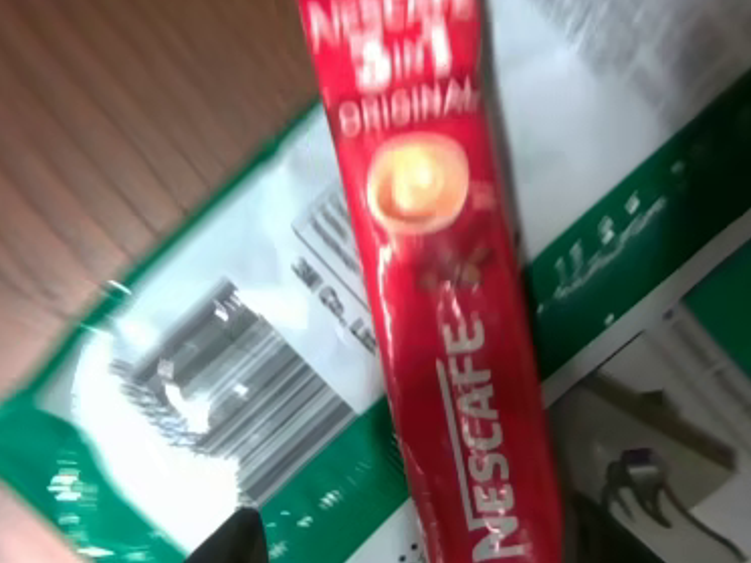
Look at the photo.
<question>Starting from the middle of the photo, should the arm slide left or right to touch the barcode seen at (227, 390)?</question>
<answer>Left.</answer>
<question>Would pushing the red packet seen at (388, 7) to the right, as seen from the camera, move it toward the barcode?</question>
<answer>No.</answer>
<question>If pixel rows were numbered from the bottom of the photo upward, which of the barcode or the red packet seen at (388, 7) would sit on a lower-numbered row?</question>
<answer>The barcode.</answer>
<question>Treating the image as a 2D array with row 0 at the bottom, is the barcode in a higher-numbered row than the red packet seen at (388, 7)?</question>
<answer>No.</answer>
